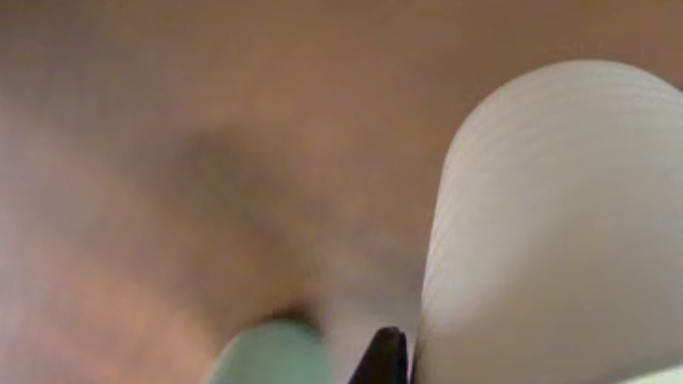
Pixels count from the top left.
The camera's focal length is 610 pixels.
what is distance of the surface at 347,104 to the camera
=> 0.303 meters
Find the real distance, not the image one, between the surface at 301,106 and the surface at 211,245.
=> 0.086 meters
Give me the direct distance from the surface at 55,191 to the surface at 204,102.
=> 0.085 meters
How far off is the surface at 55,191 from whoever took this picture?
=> 0.320 meters
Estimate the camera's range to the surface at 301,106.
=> 0.304 meters
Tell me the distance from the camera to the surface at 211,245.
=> 0.327 meters
